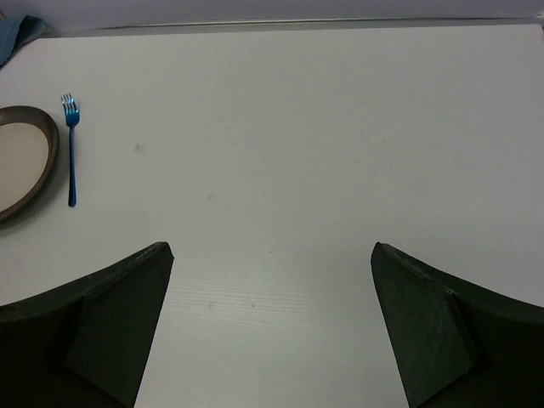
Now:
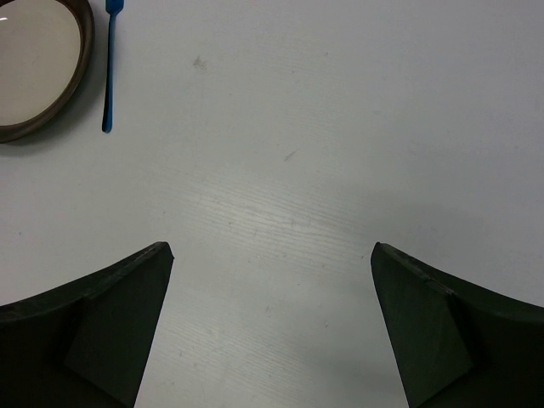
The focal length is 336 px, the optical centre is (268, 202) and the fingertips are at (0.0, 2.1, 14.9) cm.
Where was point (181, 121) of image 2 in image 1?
[130, 188]
